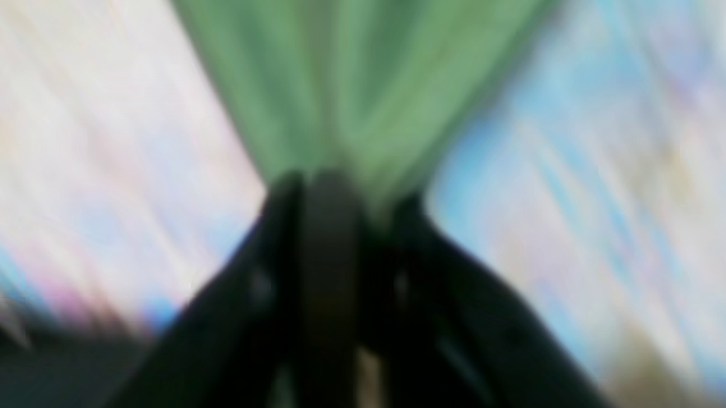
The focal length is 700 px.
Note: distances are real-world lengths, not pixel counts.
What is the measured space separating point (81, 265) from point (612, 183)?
151mm

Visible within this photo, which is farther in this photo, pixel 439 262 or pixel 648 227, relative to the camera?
pixel 648 227

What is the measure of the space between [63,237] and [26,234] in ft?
0.046

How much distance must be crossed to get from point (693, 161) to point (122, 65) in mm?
155

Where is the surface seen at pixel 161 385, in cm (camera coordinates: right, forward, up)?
(-2.2, 7.3, -2.0)

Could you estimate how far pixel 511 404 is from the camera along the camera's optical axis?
2.70 inches

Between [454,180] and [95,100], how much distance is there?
11.0cm

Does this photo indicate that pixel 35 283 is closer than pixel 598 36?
No

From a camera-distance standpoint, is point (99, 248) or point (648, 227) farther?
point (99, 248)

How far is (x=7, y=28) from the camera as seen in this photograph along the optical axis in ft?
0.726

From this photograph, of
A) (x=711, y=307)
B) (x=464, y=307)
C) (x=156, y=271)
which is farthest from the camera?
(x=156, y=271)

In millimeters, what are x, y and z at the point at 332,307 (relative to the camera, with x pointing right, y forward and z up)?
(-4, 93, -14)

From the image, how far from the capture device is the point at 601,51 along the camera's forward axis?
167 millimetres

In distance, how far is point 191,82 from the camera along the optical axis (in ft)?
0.658

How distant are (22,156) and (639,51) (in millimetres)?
177

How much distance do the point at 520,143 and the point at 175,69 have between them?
99mm

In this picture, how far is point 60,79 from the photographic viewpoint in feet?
0.701

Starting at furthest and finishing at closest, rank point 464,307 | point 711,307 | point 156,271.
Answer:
point 156,271
point 711,307
point 464,307

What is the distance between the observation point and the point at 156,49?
0.671 ft

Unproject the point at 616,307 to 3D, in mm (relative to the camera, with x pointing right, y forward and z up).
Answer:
(59, 163, -25)

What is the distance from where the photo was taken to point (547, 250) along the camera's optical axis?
16.8 cm

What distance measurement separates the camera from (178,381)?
74 mm

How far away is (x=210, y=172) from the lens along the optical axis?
197mm
